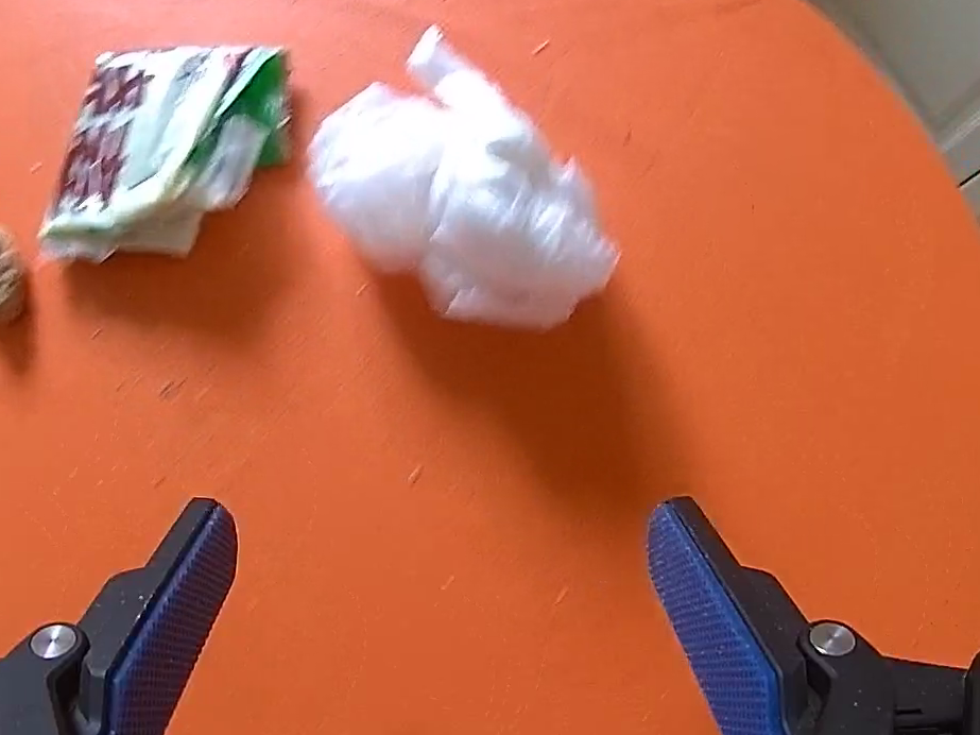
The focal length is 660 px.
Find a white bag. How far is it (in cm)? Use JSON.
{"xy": [448, 187], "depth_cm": 12.8}
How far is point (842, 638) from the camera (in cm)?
6.7
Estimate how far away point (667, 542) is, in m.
0.103
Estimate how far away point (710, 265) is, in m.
0.163
